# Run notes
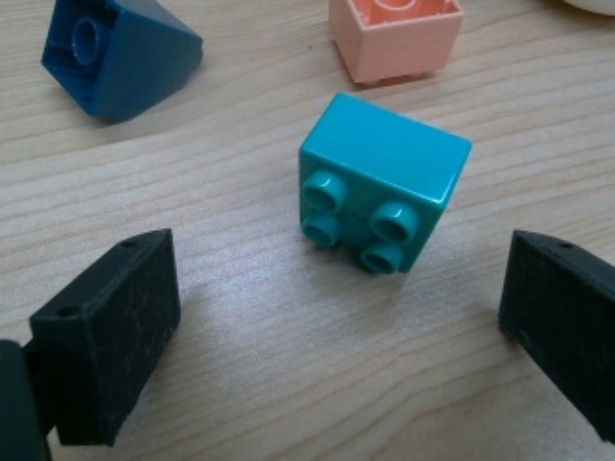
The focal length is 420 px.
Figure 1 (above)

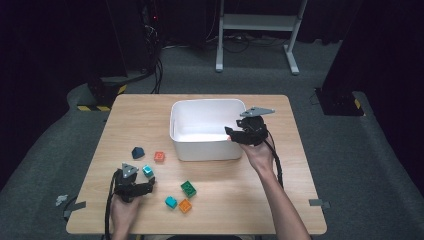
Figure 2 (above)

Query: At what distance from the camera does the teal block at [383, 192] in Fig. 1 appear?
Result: 85 mm
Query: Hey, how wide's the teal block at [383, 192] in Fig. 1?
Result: 31 mm
